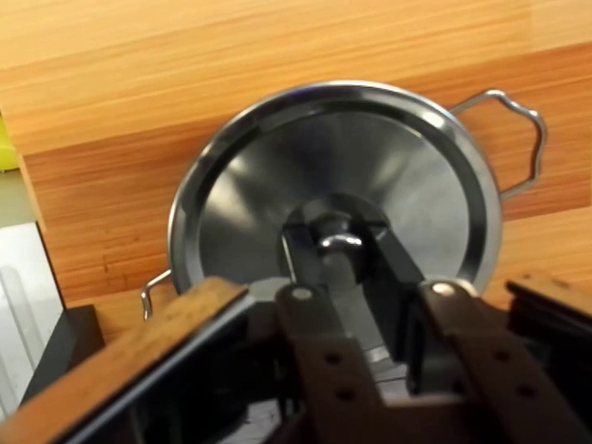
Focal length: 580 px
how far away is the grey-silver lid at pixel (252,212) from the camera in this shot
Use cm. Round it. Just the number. 18
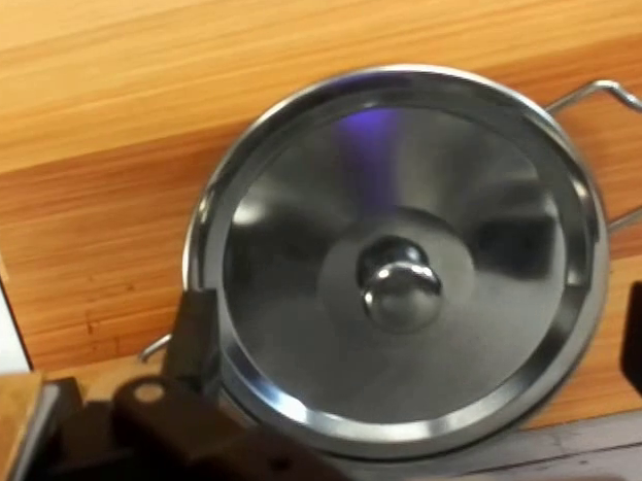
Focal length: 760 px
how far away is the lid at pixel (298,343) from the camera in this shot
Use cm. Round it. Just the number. 19
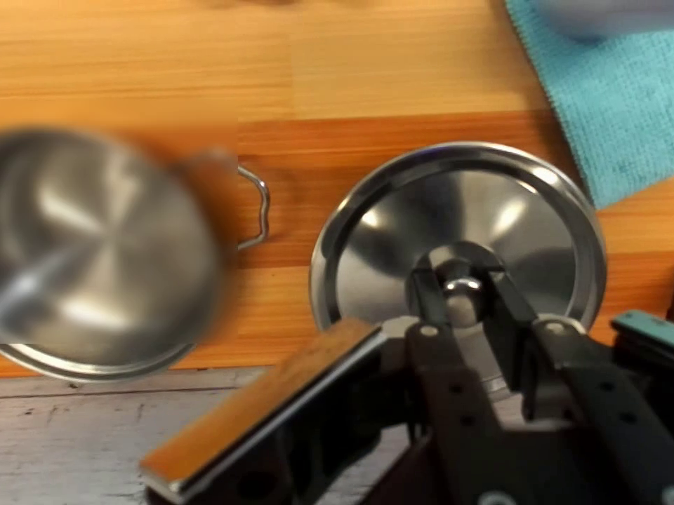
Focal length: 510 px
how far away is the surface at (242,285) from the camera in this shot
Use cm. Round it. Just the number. 22
